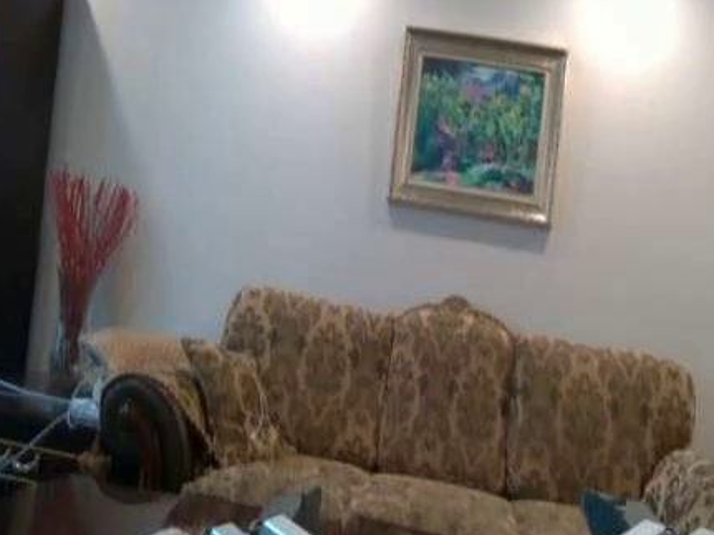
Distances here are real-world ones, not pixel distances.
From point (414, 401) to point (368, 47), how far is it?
4.533 feet

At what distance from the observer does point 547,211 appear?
8.348 ft

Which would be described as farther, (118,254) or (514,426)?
(118,254)

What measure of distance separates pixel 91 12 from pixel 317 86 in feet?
4.158

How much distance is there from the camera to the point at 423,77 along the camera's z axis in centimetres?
271.2

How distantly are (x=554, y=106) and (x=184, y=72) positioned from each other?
189.0 centimetres

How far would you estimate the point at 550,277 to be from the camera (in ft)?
8.276

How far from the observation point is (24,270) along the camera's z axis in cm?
295.6

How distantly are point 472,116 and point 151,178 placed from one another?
166.4cm

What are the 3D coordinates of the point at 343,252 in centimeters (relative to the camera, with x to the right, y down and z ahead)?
(-5.6, -5.3, 272.8)

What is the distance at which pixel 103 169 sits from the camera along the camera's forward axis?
9.872 feet

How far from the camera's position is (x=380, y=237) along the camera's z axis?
270.2cm

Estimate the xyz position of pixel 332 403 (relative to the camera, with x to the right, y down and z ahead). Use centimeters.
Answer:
(-10.0, 43.8, 231.6)

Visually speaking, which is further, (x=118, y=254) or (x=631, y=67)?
(x=118, y=254)

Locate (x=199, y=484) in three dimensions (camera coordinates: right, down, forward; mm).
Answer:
(-505, 531, 1780)

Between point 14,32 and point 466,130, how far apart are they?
2.172 meters

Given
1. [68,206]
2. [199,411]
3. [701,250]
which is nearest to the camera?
[199,411]

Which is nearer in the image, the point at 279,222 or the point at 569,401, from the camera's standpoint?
the point at 569,401

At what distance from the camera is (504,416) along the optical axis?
2211mm

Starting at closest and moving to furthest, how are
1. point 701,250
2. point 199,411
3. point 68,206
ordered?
point 199,411 → point 701,250 → point 68,206

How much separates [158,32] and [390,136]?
1.304 meters

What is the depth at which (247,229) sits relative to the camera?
2.831 meters

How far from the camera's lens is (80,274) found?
9.147 ft
